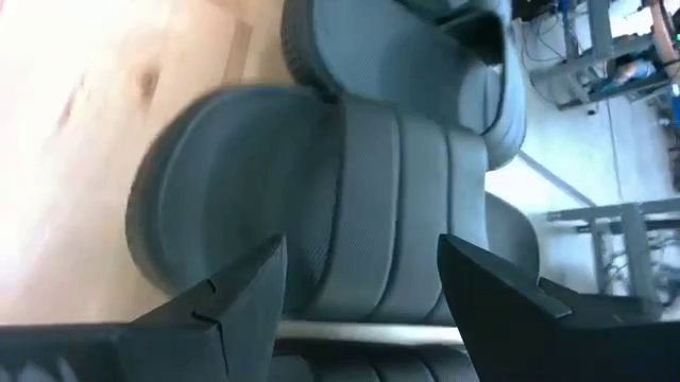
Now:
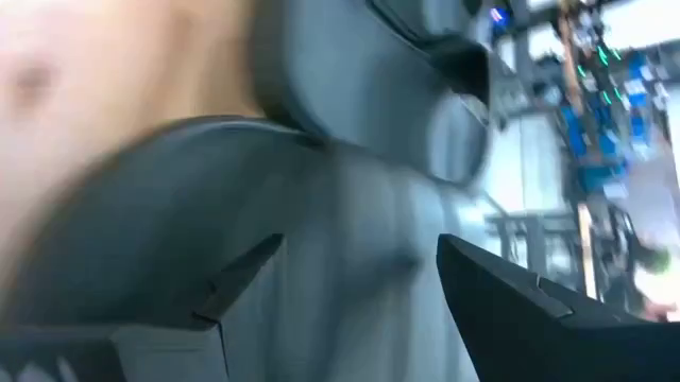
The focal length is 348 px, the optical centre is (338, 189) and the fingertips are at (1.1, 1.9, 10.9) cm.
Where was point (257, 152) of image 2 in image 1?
[286, 115]
